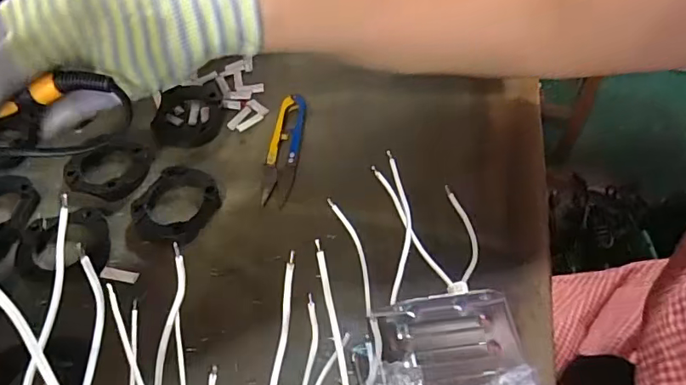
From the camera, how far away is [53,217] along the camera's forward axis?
31.6 centimetres

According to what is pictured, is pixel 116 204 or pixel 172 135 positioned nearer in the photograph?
pixel 116 204

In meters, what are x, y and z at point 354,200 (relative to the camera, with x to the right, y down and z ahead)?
(0.006, 0.005, 0.331)

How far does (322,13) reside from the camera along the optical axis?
0.942 feet

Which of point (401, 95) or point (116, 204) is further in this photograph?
point (401, 95)

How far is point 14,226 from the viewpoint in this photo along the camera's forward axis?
1.016ft

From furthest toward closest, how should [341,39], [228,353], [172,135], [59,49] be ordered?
[172,135], [341,39], [228,353], [59,49]

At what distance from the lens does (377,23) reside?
0.974 feet

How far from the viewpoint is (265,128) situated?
37.8cm

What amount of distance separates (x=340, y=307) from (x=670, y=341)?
5.91 inches

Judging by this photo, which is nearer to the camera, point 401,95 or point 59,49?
point 59,49

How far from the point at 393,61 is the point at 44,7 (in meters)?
0.200

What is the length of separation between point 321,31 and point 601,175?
1.341 metres

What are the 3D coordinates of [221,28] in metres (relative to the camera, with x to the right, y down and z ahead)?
(-0.068, -0.091, 0.267)

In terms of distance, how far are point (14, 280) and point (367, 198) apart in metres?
0.225

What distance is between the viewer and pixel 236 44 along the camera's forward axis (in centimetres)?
27.8

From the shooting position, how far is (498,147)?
358 millimetres

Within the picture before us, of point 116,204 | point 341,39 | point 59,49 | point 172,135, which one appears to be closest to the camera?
point 59,49

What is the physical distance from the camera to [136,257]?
12.14 inches

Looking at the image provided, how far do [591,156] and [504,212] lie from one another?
123.4 cm

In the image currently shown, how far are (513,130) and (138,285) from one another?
0.888 feet

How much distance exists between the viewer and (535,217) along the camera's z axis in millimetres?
319

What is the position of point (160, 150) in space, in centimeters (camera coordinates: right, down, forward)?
(-13.7, -3.1, 35.8)
